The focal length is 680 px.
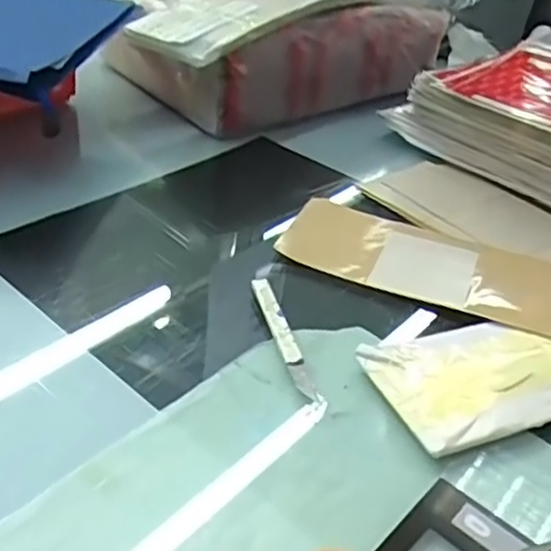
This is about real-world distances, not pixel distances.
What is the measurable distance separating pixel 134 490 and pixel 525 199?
422 millimetres

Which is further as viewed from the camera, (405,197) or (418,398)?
(405,197)

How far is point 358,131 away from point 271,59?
115mm

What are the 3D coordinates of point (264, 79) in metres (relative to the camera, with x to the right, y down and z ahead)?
(-0.010, -0.178, 0.619)

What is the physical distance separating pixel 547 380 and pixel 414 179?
0.246 m

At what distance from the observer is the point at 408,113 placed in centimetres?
63.2

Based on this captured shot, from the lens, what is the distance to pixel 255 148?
64.9 centimetres

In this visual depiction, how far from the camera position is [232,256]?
128.8cm

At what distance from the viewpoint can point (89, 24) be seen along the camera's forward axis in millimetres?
645

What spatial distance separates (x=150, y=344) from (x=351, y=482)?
127.8 cm

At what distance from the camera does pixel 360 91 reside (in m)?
0.735

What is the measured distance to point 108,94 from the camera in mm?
744

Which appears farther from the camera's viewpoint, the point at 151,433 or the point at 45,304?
the point at 45,304

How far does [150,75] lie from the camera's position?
0.679m

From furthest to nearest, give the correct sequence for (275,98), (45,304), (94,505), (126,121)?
1. (126,121)
2. (275,98)
3. (45,304)
4. (94,505)

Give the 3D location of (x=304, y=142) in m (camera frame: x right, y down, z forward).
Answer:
(0.028, -0.129, 0.660)

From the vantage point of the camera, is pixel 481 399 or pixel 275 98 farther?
pixel 275 98

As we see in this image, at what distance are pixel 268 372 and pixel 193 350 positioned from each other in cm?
117.2

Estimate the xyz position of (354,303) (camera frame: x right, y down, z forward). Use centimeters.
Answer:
(5.3, 1.9, 45.4)

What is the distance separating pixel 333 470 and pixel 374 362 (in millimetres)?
76

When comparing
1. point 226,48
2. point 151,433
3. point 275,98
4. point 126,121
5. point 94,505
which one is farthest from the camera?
point 126,121

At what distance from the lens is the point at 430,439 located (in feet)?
1.144

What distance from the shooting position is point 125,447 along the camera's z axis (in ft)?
1.107
